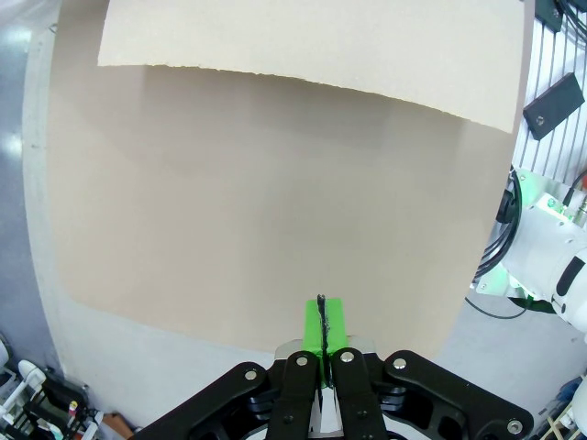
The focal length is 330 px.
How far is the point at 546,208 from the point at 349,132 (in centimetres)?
39.3

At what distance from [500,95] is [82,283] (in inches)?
21.96

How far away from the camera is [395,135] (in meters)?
0.34

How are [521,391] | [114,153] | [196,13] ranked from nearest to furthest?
[196,13] < [114,153] < [521,391]

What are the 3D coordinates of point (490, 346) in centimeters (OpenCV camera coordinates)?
(91.0, 56.7, 125.4)

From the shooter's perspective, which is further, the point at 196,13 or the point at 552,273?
the point at 552,273

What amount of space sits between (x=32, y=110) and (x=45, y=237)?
2.221 feet

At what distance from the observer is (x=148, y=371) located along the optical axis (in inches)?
66.12

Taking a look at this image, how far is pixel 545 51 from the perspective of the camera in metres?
0.40

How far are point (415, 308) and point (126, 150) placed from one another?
1.361 ft

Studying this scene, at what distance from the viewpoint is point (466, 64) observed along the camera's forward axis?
7.32 inches

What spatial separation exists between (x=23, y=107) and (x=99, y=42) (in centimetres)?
148.7

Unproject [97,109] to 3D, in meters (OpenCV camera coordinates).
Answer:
(-0.236, -0.139, 0.342)

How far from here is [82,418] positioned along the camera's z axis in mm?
1777

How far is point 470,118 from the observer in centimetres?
19.1

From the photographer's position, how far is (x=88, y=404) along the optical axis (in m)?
1.88

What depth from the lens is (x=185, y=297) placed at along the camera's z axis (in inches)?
16.67

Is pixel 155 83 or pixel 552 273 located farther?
pixel 552 273

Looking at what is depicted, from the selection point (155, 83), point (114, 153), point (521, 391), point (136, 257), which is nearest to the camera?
point (155, 83)

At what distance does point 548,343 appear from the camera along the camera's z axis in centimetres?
124.1

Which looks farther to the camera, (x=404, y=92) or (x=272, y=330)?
(x=272, y=330)

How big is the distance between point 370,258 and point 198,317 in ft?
0.80

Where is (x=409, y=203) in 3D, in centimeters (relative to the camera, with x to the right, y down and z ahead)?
(13.4, -2.2, 35.9)
